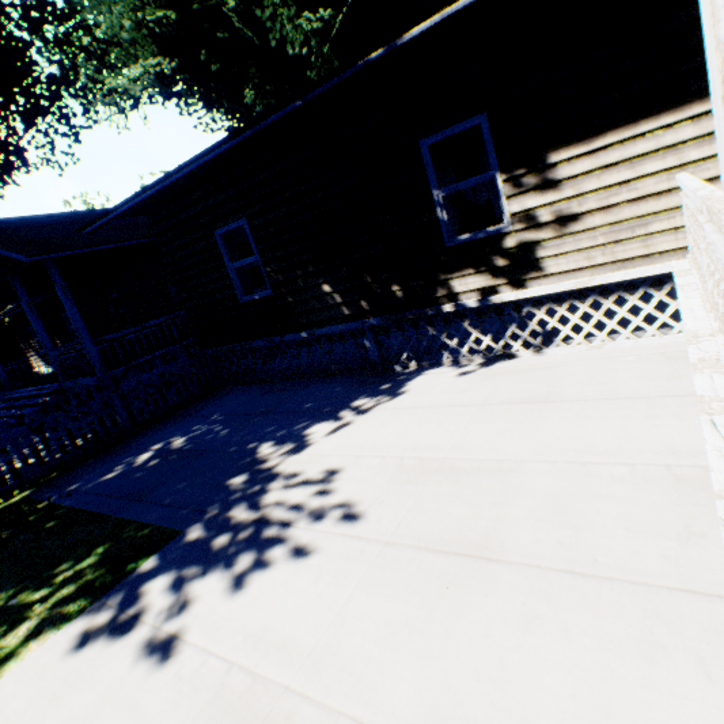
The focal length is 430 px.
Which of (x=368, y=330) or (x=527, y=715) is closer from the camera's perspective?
(x=527, y=715)

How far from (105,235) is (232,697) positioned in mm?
13514

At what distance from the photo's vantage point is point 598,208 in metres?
5.34

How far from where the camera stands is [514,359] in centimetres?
674

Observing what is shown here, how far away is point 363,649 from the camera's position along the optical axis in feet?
9.26

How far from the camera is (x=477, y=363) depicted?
7.09 metres

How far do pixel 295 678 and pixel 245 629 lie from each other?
26.7 inches

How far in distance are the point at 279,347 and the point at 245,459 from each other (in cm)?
375

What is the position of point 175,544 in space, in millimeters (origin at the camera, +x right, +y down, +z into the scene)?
(-1945, 1903, 4772)

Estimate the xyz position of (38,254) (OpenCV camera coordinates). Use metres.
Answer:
(-7.91, -2.66, 10.90)

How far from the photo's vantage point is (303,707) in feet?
8.56

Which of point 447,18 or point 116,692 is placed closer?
point 116,692

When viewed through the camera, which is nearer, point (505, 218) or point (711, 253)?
point (711, 253)

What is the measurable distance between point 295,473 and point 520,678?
138 inches

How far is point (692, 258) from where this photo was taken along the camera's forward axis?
4553 mm

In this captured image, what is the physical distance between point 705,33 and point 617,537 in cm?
294

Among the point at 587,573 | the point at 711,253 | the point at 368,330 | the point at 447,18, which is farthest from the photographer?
the point at 368,330

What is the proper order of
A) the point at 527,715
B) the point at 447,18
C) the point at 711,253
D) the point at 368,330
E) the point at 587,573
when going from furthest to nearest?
the point at 368,330 → the point at 447,18 → the point at 587,573 → the point at 711,253 → the point at 527,715

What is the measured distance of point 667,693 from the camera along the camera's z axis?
6.74 ft

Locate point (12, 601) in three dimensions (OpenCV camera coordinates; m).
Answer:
(-3.51, 2.40, 4.68)

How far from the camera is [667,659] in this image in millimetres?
2180

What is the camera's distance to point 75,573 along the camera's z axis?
192 inches

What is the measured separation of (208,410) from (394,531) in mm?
6801
